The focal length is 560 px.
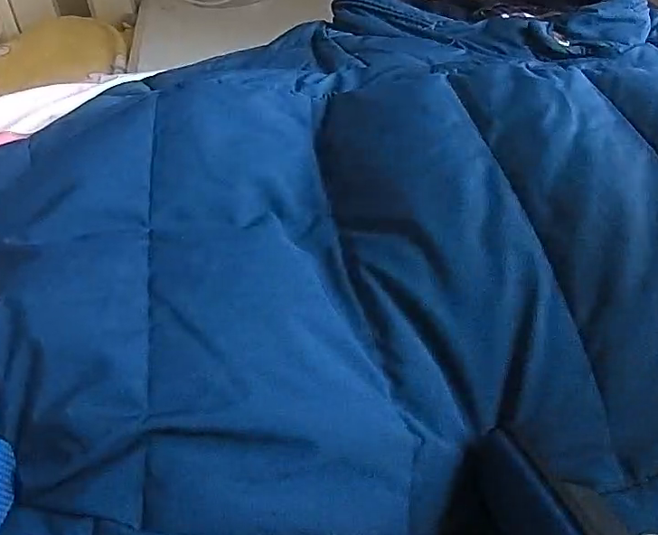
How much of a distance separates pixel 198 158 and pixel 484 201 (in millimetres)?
77

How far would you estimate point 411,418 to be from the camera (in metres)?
0.103

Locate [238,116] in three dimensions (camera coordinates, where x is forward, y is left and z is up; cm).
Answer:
(16.6, 2.7, 4.7)

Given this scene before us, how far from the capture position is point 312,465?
93 millimetres

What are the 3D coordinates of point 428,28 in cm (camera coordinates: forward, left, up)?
(25.5, -5.2, 11.7)

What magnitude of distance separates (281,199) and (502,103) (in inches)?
3.06

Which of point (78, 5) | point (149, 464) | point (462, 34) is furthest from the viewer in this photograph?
point (78, 5)

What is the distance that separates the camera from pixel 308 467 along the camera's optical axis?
0.305ft

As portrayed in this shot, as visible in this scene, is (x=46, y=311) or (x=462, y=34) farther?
(x=462, y=34)

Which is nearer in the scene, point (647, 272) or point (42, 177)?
point (647, 272)

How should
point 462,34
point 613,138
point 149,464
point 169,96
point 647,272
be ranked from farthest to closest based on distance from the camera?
point 462,34 → point 169,96 → point 613,138 → point 647,272 → point 149,464

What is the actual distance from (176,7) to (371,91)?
709 millimetres

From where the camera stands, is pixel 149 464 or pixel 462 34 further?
pixel 462 34

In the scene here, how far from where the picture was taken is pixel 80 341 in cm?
10.5

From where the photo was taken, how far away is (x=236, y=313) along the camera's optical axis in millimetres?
112

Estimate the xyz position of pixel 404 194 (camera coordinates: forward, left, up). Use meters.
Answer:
(0.140, -0.019, 0.018)

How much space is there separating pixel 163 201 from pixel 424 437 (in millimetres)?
86

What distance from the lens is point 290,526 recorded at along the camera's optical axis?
0.088 m

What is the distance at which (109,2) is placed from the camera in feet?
2.573

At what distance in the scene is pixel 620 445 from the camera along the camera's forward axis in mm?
96

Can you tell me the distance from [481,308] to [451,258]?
15mm

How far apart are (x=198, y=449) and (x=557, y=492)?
2.46 inches

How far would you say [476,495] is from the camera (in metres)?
0.100
